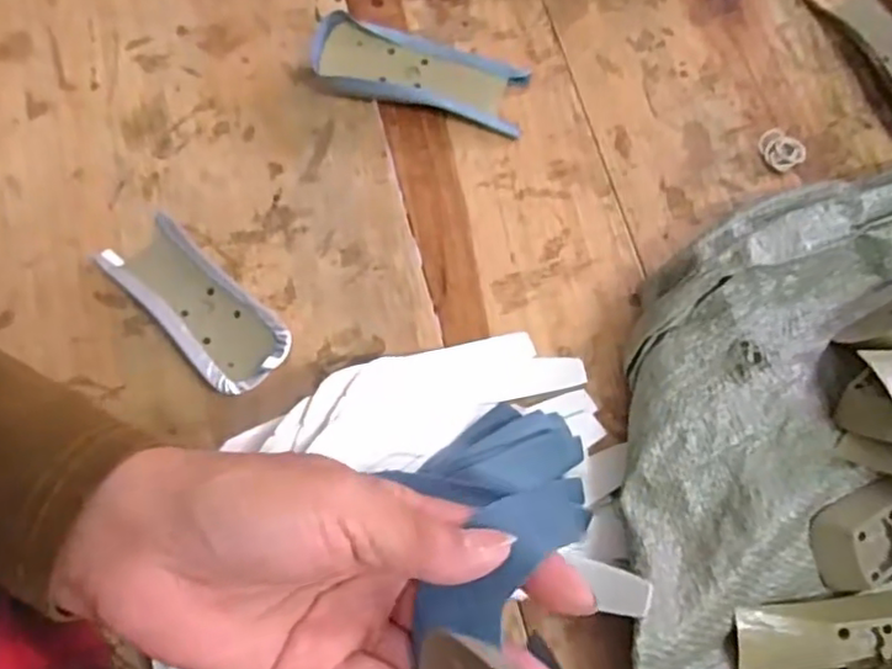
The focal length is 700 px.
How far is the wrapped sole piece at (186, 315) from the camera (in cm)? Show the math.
Opposite edges: (106, 250), (241, 395)
Real span ≈ 10.6 cm
Span in the image = √((241 − 106)² + (395 − 250)²) = 198 px
Distance = focal length × real span ÷ span in the image = 700 × 10.6 ÷ 198 = 37.5 cm
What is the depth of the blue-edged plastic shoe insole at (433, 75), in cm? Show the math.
Opposite edges: (309, 62), (517, 127)
Real span ≈ 13.0 cm
Span in the image = √((517 − 309)² + (127 − 62)²) = 218 px
Distance = focal length × real span ÷ span in the image = 700 × 13.0 ÷ 218 = 41.7 cm
